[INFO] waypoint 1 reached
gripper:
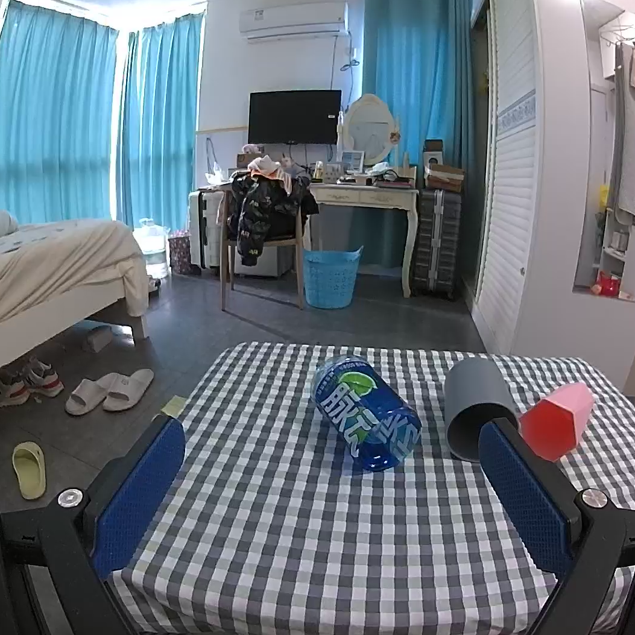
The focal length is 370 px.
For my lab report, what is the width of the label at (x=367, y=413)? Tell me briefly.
Around 0.059 m, I'd say.
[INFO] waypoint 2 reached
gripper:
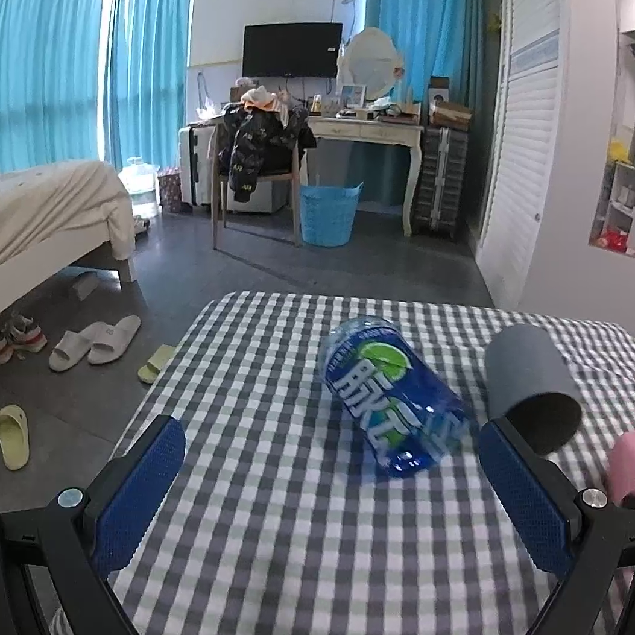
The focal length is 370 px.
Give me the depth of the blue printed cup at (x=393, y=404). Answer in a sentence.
I'd say 0.214 m.
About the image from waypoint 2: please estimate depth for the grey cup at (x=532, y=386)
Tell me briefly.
Somewhere near 0.224 m.
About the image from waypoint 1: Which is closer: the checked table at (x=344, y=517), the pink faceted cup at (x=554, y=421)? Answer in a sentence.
The checked table is closer to the camera.
